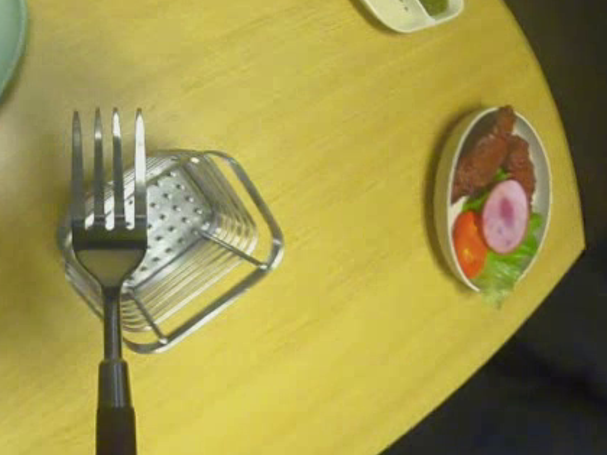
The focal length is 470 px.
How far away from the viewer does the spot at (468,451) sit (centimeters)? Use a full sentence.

From the viewpoint of this photo, the spot at (468,451) is 64.1 centimeters away.

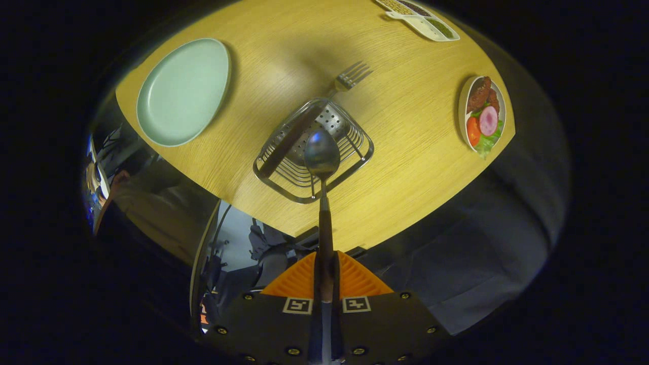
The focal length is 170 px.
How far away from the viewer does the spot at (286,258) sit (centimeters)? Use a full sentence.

From the viewpoint of this photo, the spot at (286,258) is 75.0 centimeters away.

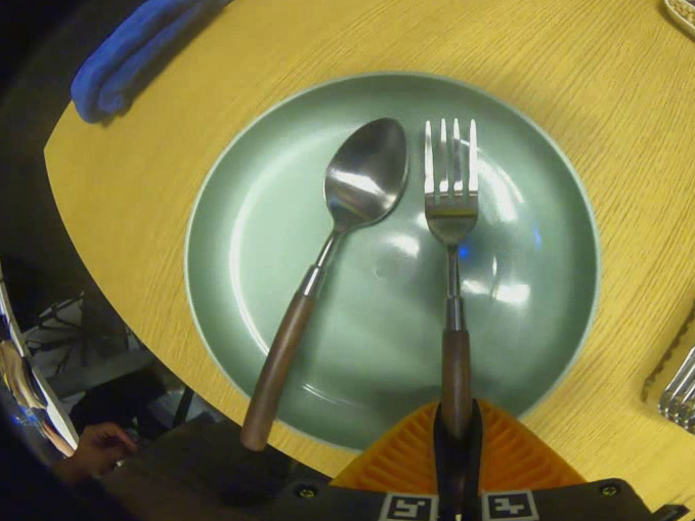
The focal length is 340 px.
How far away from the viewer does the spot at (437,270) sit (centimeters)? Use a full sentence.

From the viewpoint of this photo, the spot at (437,270) is 16.1 centimeters away.

